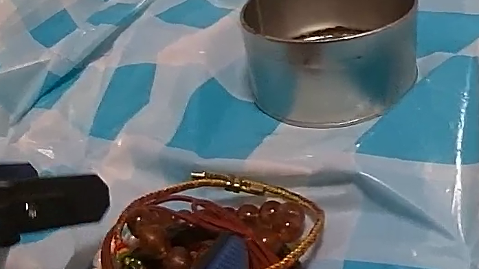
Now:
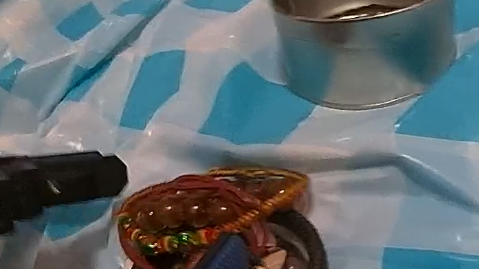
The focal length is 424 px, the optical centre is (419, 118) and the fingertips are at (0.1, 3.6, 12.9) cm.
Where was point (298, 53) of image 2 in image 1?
[264, 71]
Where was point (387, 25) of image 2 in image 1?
[351, 48]
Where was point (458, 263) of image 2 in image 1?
out of view
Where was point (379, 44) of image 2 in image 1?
[342, 66]
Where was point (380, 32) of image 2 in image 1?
[344, 54]
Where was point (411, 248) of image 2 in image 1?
[368, 262]
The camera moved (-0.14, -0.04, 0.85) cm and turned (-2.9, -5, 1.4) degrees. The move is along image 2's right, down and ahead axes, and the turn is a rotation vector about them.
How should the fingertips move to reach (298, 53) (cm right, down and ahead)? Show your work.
Same point in image 1: (264, 71)
Lens distortion: small
Corrected for the turn = (264, 71) rotated by (2.9, 5, -1.4) degrees = (303, 54)
Shift in x = 303 − 298 = 5 px, too small to triangulate
Depth by eye ≈ 19.9 cm
Right of the camera ≈ -5.9 cm
Down from the camera ≈ -3.2 cm
From the fingertips = (right, down, depth) − fingertips = (-5.9, -3.2, 19.9) − (0.1, 3.6, 12.9) = (-6.0, -6.8, 7.0) cm
Between the fingers? no
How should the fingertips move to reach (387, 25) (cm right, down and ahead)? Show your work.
Same point in image 1: (351, 48)
Lens distortion: small
Corrected for the turn = (351, 48) rotated by (2.9, 5, -1.4) degrees = (386, 28)
Shift in y = 28 − 25 = 3 px, too small to triangulate
Depth by eye ≈ 18.3 cm
Right of the camera = (x − centre x) × depth / focal length = (387 − 419) × 18.3 / 424 = -1.4 cm
Down from the camera = (y − centre y) × depth / focal length = (25 − 118) × 18.3 / 424 = -4.0 cm
From the fingertips = (right, down, depth) − fingertips = (-1.4, -4.0, 18.3) − (0.1, 3.6, 12.9) = (-1.5, -7.6, 5.4) cm
Between the fingers? no
